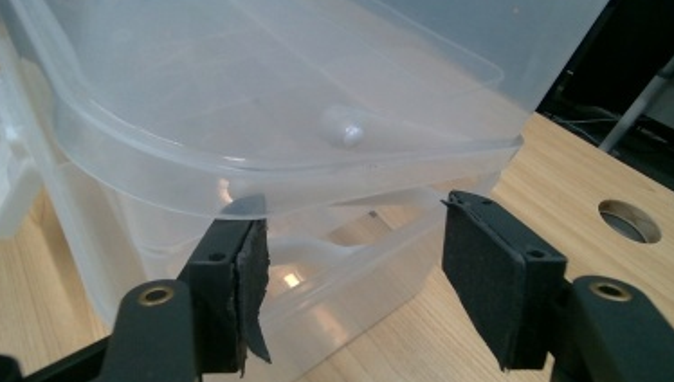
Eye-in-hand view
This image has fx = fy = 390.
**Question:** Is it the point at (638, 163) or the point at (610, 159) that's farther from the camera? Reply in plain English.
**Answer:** My answer is the point at (638, 163).

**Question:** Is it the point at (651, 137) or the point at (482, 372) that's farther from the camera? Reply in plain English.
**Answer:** My answer is the point at (651, 137).

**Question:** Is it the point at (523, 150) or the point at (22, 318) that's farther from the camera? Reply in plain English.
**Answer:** My answer is the point at (523, 150).

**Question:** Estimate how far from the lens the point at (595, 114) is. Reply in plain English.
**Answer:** Depth: 174.4 cm.

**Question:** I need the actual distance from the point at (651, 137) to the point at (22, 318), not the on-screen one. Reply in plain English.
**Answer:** I'd say 208.1 cm.

